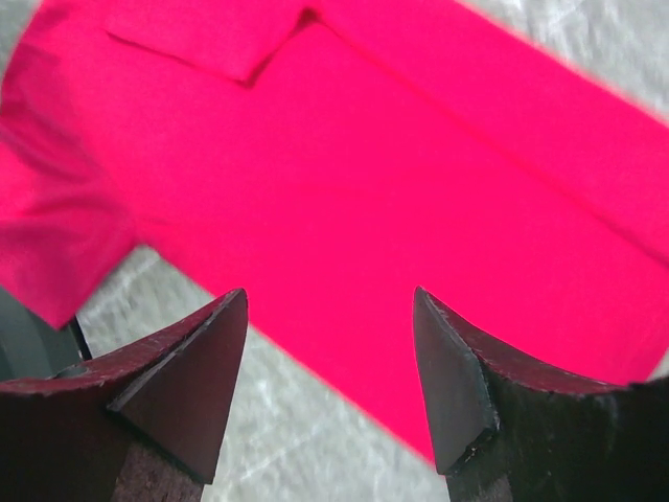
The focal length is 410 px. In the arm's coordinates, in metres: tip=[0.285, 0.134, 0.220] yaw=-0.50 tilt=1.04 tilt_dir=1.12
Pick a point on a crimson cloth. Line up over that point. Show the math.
Crimson cloth: at (326, 156)
Where the gripper would land: (357, 308)
Offset right in the image: about -0.029 m
Offset up in the image: about 0.138 m
Image right, in the arm's axes = (cos(yaw), sin(yaw)) = (cos(-0.50), sin(-0.50)) = (0.878, -0.479)
Image up, in the arm's axes = (-sin(yaw), cos(yaw)) = (0.479, 0.878)
Move = offset right * image right + offset up * image up = -0.029 * (0.878, -0.479) + 0.138 * (0.479, 0.878) = (0.041, 0.135) m
Target = tip + move = (0.285, 0.134) + (0.041, 0.135) = (0.326, 0.269) m
Distance to move = sqrt(0.041^2 + 0.135^2) = 0.141 m
Lined up before the move (within 0.02 m)? 0.141 >= 0.02, so no
